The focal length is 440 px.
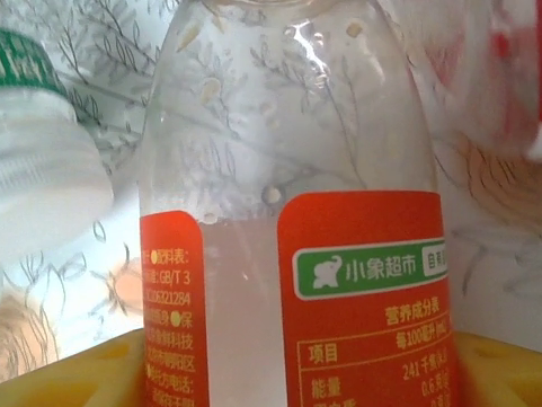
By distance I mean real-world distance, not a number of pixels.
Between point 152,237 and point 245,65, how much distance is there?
0.105ft

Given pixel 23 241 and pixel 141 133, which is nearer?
pixel 23 241

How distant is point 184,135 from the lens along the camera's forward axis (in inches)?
2.86

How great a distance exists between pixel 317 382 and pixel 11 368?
0.129 meters

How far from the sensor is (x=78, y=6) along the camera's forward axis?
148mm

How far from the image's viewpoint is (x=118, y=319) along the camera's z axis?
136 millimetres

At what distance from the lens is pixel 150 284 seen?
0.240ft

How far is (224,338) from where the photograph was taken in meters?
0.063

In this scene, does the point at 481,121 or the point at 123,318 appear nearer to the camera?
the point at 481,121

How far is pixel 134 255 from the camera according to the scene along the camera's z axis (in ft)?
0.443

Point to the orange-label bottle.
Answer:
[296,286]

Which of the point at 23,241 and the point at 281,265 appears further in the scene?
the point at 23,241

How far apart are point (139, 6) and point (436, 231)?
0.118 meters

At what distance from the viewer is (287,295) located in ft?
0.199

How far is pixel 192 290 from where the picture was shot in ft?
0.215

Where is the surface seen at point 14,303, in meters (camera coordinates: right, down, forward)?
(-0.083, 0.032, 0.149)

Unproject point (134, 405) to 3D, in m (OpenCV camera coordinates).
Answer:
(-0.022, 0.032, 0.074)
